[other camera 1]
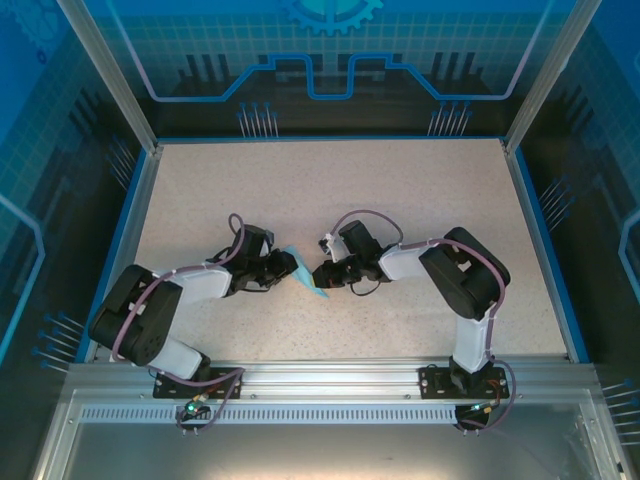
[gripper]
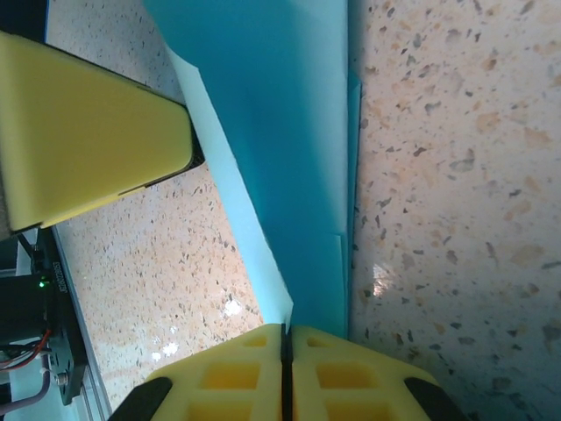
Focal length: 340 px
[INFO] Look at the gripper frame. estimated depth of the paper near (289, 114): 10.0 centimetres
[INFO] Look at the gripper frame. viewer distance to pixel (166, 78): 17.0 centimetres
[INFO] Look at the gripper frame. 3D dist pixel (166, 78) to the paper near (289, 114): 9.9 centimetres
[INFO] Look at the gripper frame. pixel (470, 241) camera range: 6.9 centimetres
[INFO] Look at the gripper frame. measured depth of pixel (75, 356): 28.5 centimetres
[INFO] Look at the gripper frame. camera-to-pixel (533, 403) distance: 6.2 centimetres
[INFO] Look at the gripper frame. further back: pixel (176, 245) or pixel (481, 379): pixel (176, 245)
